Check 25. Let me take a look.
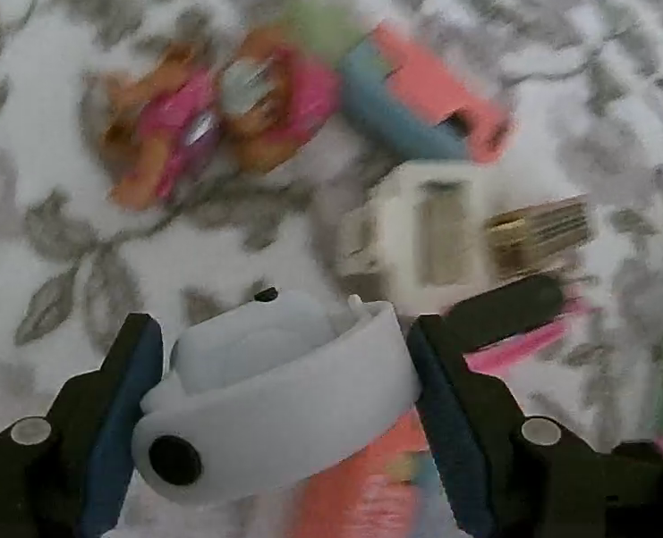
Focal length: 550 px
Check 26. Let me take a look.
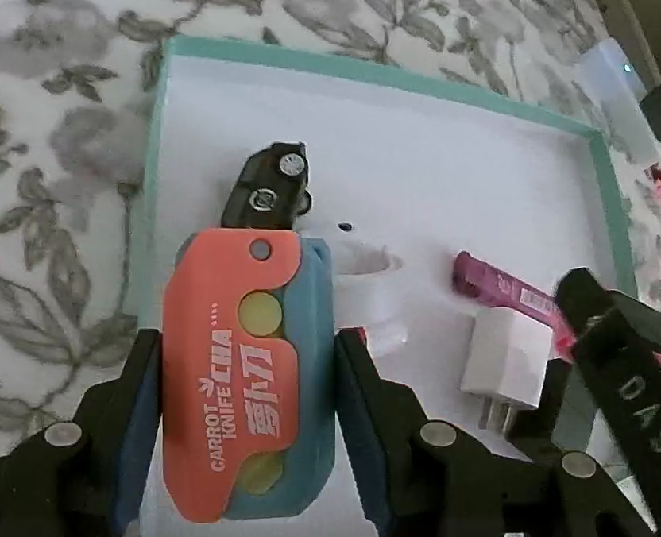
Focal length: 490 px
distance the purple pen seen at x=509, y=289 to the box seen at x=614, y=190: 12.7 centimetres.
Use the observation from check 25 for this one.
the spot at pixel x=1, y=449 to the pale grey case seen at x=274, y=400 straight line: 4.4 centimetres.
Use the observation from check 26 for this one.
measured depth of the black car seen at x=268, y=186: 19.2 centimetres.
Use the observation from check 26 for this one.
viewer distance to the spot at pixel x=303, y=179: 19.7 centimetres.
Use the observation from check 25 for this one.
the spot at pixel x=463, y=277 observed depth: 17.8 centimetres.
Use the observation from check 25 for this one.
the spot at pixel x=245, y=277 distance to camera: 18.3 centimetres.
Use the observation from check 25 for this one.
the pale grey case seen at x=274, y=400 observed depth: 8.6 centimetres.
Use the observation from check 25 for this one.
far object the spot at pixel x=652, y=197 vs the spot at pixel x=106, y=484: The spot at pixel x=652, y=197.
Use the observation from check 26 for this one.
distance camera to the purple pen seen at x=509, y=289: 25.2 centimetres.
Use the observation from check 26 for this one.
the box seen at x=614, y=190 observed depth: 29.6 centimetres.
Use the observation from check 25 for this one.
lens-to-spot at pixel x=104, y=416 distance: 8.1 centimetres.
